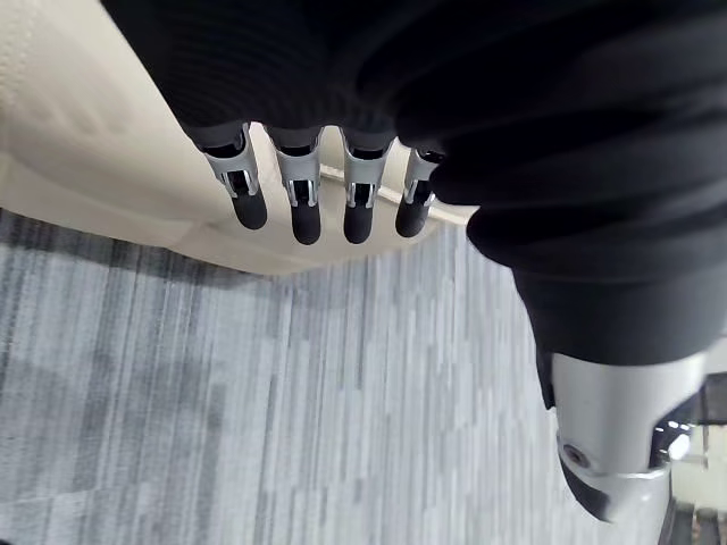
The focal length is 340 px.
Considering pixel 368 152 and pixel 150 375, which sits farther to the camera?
pixel 150 375

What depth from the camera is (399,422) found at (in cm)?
94.7

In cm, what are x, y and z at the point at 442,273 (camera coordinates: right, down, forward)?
(22.8, -3.4, 112.6)

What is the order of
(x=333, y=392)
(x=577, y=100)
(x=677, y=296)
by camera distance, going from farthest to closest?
(x=333, y=392) > (x=677, y=296) > (x=577, y=100)

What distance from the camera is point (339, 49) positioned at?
62 mm

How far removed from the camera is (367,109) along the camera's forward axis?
0.08m

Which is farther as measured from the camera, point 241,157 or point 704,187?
point 241,157

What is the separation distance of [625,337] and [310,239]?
14.8 centimetres

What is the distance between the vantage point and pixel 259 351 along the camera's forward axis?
2.458 ft

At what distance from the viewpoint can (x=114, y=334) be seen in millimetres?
578

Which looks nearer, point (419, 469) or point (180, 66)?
point (180, 66)

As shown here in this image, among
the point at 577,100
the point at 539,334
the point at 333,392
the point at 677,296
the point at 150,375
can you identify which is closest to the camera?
the point at 577,100

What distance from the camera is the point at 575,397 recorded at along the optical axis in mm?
120

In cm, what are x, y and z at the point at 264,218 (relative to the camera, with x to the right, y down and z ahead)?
(-5.6, -3.4, 17.9)

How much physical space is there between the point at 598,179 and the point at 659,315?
0.154 feet

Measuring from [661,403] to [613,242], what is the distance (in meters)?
0.07

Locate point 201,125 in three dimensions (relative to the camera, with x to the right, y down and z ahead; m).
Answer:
(-0.048, -0.044, 0.096)

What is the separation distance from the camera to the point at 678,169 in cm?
6.0

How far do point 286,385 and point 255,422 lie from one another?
0.322ft

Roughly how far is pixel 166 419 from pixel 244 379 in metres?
0.15

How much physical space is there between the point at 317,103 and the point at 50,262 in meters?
0.66

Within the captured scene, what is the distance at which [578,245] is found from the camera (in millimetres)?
76

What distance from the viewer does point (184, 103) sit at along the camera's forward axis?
0.278 ft
